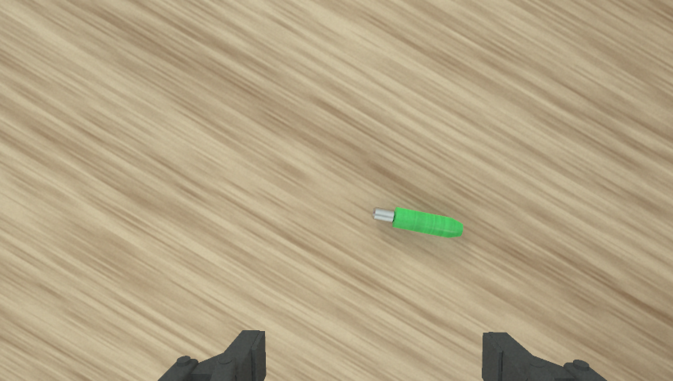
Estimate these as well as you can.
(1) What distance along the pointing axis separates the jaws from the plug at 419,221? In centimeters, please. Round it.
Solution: About 7 cm
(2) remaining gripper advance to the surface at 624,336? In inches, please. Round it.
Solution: About 3 in
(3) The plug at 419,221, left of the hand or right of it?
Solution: Right
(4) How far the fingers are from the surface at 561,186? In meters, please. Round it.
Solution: About 0.16 m
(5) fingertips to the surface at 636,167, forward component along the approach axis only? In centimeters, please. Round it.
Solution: About 8 cm
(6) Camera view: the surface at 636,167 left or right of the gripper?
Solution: Right
